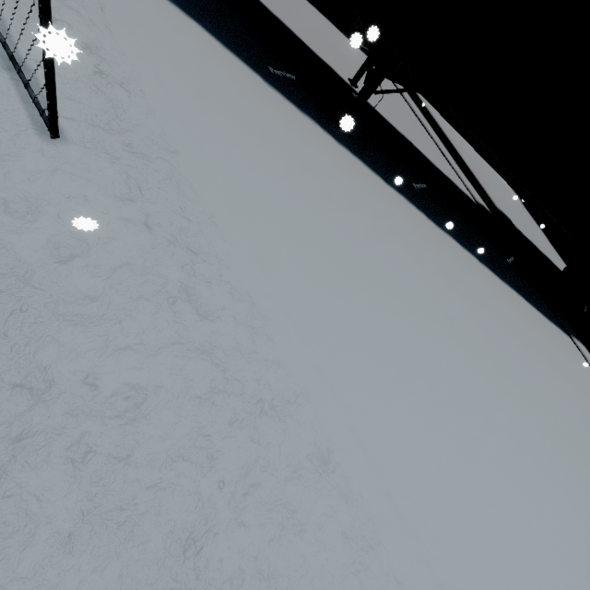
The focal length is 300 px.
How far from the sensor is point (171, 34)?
394 cm

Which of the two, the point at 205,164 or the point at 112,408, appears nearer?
the point at 112,408

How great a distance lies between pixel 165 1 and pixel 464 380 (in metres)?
6.87

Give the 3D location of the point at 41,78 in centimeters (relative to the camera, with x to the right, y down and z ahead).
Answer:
(-211, -180, 246)

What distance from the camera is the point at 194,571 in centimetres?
167

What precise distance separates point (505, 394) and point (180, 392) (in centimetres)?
499

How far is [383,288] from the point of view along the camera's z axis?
4.09 meters

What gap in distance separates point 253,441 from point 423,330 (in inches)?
118

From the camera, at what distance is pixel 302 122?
4867 millimetres

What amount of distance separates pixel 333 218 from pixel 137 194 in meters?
2.51

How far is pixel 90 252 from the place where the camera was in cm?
210

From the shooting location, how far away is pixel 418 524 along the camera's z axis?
2.77 metres

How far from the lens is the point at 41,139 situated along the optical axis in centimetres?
225

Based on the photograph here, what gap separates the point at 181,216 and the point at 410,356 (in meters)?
3.12

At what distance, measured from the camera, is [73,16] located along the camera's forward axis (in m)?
2.96

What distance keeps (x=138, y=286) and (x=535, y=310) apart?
8721 mm

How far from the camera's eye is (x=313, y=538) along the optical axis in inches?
82.2

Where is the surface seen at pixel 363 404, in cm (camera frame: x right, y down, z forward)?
(70, 112, 302)

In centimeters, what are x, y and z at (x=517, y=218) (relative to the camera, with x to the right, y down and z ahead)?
(700, -239, 927)

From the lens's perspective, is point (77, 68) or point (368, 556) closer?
point (368, 556)

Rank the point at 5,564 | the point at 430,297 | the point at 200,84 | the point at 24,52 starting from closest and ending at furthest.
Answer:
the point at 5,564 < the point at 24,52 < the point at 200,84 < the point at 430,297

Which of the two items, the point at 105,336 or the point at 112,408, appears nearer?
the point at 112,408

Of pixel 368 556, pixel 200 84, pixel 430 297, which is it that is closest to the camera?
pixel 368 556
